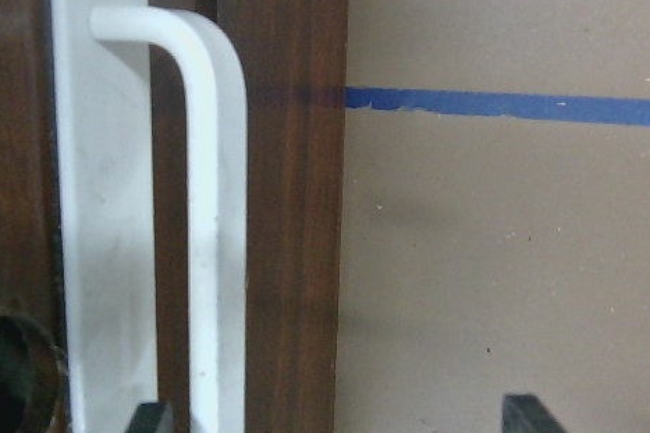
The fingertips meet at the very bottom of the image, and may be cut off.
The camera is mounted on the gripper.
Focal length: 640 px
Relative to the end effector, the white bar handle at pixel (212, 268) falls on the left.
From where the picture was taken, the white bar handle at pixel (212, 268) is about 5.3in away.
